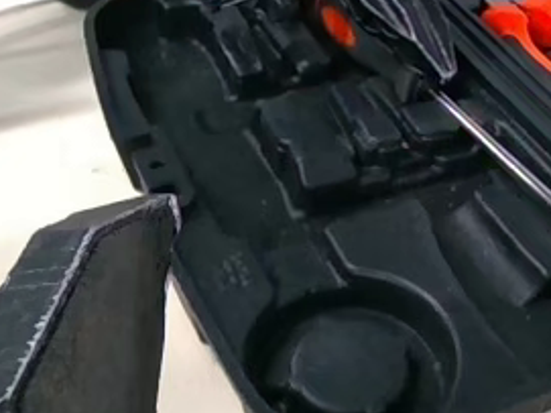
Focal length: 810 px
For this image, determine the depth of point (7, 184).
30.0 cm
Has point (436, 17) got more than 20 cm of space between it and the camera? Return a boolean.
true
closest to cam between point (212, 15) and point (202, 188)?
point (202, 188)
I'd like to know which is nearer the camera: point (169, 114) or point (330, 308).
point (330, 308)
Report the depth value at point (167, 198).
10.8 cm
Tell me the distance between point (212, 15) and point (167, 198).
24.9 cm
